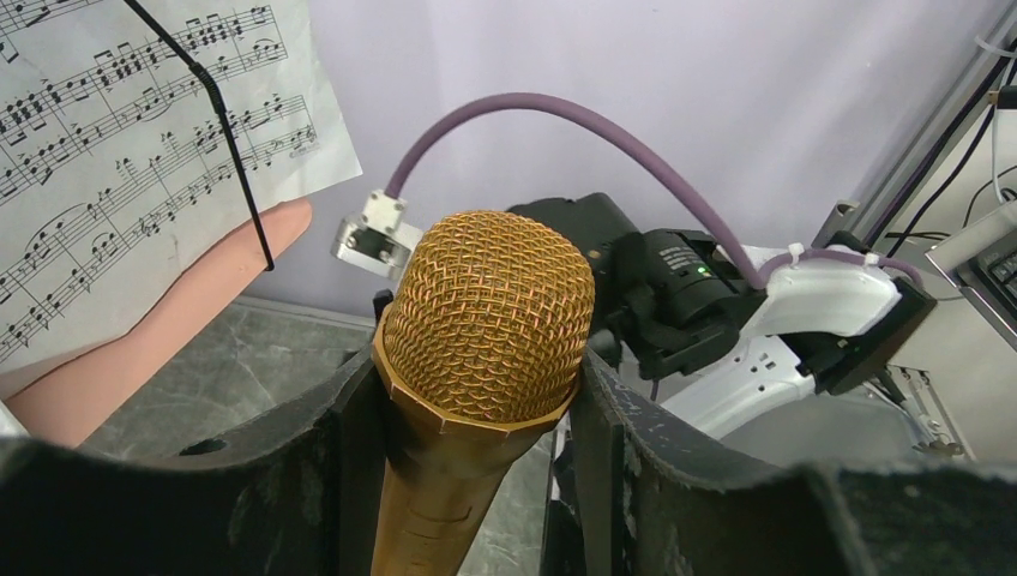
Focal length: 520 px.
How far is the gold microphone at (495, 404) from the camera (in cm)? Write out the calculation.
Physical size ~ 3.8 cm
Opposite edges: (383, 383), (560, 417)
Apparent size = sqrt((560 - 383)**2 + (417 - 383)**2) = 180 px
Depth = focal length * physical size / apparent size = 520 * 3.8 / 180 = 11.0 cm
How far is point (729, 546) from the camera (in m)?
0.045
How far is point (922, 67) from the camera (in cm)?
49.4
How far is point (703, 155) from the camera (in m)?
0.581
